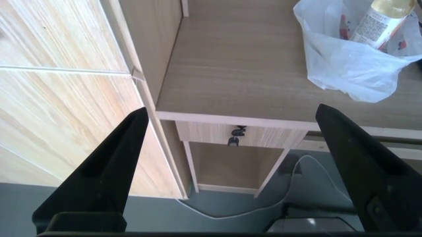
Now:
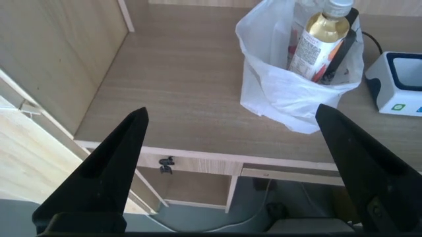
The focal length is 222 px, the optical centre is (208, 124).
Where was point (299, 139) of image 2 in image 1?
[363, 109]
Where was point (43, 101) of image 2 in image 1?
[144, 69]
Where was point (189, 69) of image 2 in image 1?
[248, 49]
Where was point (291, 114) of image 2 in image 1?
[361, 85]
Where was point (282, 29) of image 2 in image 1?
[334, 13]
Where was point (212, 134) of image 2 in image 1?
[284, 105]
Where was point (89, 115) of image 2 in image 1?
[164, 89]
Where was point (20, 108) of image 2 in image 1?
[132, 74]
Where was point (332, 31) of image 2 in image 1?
[401, 7]
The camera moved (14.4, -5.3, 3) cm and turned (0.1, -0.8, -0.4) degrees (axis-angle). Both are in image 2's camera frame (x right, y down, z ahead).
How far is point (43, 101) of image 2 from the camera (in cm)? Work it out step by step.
Same point in image 1: (144, 69)
Lens distortion: small
With the camera's turn undone = (144, 69) rotated by (-0.1, 0.8, 0.4) degrees = (148, 69)
Disparity in x = 148 − 43 = 105 px
Pixels from centre = 148 − 208 = -60 px
Depth = (focal length × move right − pixels from centre × move ahead) ÷ disparity = (222 × 14.4 − (-60) × 3) ÷ 105 = (3196.8 − (-180)) ÷ 105 = 3376.8 ÷ 105 = 32.2 cm
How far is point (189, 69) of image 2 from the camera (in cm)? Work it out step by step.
Same point in image 1: (248, 49)
Lens distortion: small
With the camera's turn undone = (248, 49) rotated by (-0.1, 0.8, 0.4) degrees = (252, 50)
Disparity in x = 252 − 189 = 63 px
Pixels from centre = 252 − 208 = 44 px
Depth = (focal length × move right − pixels from centre × move ahead) ÷ disparity = (222 × 14.4 − 44 × 3) ÷ 63 = (3196.8 − 132) ÷ 63 = 3064.8 ÷ 63 = 48.6 cm
